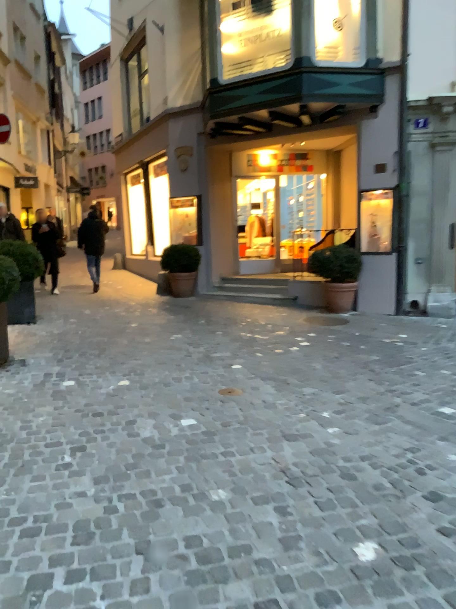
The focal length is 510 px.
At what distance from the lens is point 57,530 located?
2186 mm

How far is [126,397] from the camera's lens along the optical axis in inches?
154

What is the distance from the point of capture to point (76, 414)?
355 centimetres

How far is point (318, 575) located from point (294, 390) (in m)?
2.25

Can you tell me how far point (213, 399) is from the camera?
3.88m

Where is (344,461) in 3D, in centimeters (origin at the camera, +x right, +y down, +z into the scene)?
(66, 91, 283)

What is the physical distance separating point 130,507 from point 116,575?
1.55 feet

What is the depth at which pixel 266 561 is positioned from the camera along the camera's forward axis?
1979mm

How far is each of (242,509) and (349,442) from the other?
3.28 feet

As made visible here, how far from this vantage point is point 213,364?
16.0 feet

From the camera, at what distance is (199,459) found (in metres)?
2.86

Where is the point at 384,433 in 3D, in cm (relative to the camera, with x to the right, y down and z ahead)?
(100, 86, 322)

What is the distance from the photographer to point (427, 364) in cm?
479

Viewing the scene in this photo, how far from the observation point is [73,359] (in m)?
4.99

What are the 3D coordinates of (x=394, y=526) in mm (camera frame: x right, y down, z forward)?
(733, 997, 2221)

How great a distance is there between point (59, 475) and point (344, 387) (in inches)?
93.8

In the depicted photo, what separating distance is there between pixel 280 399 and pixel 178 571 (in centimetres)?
206
